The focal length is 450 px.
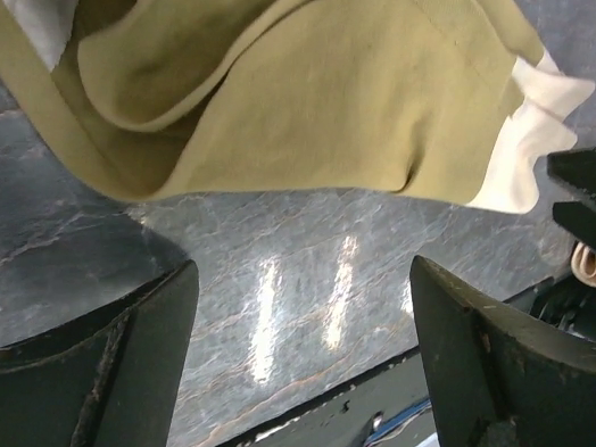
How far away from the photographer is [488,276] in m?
0.308

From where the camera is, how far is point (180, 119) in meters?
0.115

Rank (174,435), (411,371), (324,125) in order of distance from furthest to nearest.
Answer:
(411,371), (174,435), (324,125)

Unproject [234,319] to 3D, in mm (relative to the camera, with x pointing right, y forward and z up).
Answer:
(-25, 177, -38)

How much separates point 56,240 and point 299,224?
85 millimetres

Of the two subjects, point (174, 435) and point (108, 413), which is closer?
point (108, 413)

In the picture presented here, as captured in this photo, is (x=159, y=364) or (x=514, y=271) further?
(x=514, y=271)

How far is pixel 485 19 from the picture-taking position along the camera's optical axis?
148 mm

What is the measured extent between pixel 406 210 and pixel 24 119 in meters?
0.160

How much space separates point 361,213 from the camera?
194mm

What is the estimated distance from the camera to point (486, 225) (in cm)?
27.1

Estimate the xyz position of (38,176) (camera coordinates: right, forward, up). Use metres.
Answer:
(-0.065, 0.112, 0.012)

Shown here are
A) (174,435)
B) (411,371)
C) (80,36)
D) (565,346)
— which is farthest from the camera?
(411,371)

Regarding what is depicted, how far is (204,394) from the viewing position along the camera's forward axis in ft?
0.609

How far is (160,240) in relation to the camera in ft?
0.463

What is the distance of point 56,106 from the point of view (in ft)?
0.345

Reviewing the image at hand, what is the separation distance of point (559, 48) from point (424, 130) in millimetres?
127

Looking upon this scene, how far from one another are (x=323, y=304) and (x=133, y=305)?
4.54 inches

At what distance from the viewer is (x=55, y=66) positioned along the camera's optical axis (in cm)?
10.2

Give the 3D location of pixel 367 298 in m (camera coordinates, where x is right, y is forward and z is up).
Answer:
(0.036, 0.227, -0.038)

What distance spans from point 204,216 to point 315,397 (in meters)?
0.141

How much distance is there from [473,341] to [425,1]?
0.101 metres

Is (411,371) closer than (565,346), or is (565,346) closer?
(565,346)
